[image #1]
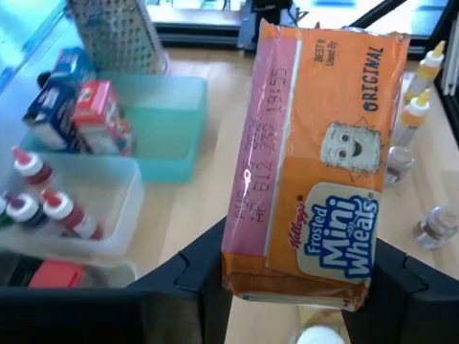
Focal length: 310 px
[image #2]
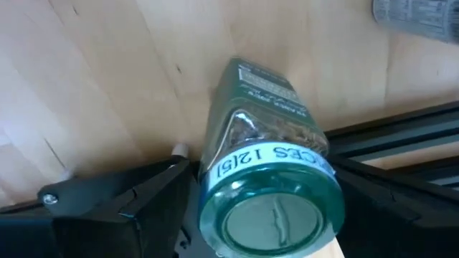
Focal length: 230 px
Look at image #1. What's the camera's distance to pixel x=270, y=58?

about 3.0 inches

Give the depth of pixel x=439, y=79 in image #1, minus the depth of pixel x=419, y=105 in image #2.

17.3 inches

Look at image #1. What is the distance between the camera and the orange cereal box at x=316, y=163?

about 2.8 inches

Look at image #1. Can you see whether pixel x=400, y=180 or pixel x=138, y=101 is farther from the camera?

pixel x=138, y=101

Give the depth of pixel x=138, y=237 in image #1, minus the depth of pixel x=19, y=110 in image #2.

11.2 inches

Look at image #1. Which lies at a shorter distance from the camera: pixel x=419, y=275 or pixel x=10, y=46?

pixel x=419, y=275

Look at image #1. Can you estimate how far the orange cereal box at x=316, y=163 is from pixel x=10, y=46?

about 115.1 inches

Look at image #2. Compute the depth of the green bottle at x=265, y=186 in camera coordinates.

about 2.7 inches

